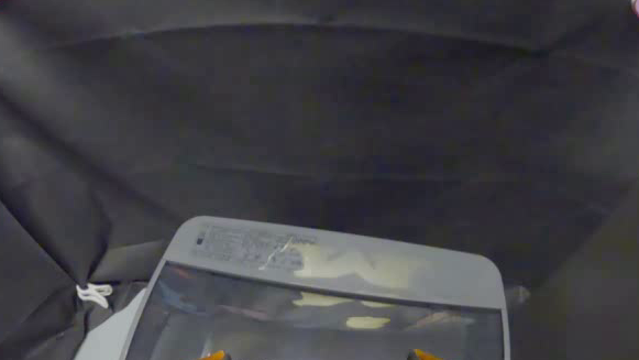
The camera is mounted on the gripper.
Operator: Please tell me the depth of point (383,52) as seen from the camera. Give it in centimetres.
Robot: Approximately 34cm
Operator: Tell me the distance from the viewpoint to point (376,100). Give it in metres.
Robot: Approximately 0.38m
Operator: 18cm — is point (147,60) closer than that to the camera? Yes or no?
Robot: No
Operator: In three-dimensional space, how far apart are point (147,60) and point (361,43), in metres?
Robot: Approximately 0.23m
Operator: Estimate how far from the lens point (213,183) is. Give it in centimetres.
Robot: Approximately 47cm
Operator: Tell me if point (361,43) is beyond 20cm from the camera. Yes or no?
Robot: Yes
